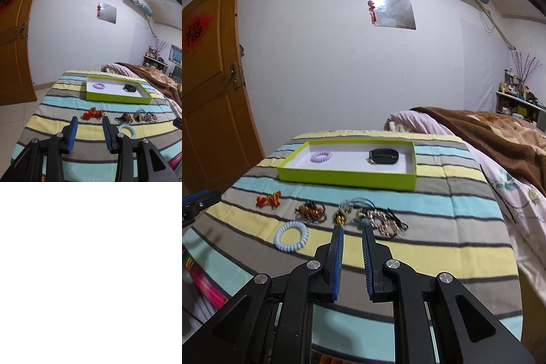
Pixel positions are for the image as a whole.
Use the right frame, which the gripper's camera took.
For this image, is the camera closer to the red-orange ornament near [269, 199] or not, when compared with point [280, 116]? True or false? True.
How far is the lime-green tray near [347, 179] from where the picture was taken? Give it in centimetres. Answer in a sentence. The camera is separated from the lime-green tray near [347, 179] by 30.7 centimetres.
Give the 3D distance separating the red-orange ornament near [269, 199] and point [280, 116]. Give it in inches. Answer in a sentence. The distance from the red-orange ornament near [269, 199] to point [280, 116] is 48.7 inches.
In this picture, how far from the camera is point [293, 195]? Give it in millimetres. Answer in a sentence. Relative to the camera, point [293, 195] sits at a depth of 305 millimetres.
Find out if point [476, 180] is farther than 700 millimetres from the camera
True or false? False.
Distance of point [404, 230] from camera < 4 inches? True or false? False.
